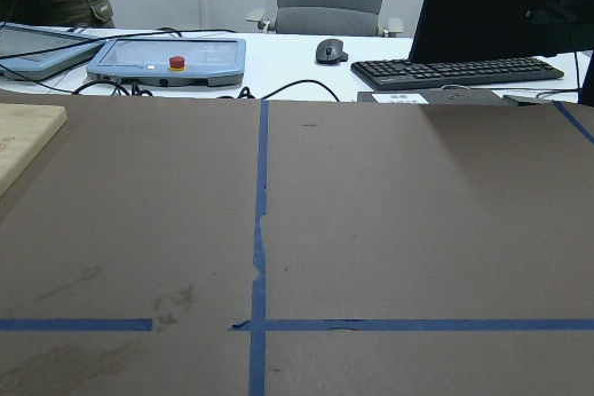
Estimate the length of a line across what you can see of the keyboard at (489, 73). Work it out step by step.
Actual size ≈ 44.5 cm
Endpoints: (358, 75), (562, 72)
Apparent size = √((562 − 358)² + (75 − 72)²) = 204 px
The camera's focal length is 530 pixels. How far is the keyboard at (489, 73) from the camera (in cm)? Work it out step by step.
Depth = focal length × actual size ÷ apparent size = 530 × 44.5 ÷ 204 = 115.6 cm
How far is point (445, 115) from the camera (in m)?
0.69
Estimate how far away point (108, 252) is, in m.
0.42
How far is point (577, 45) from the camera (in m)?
0.84
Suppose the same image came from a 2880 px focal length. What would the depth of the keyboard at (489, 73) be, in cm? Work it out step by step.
Depth = focal length × actual size ÷ apparent size = 2880 × 44.5 ÷ 204 = 628.2 cm
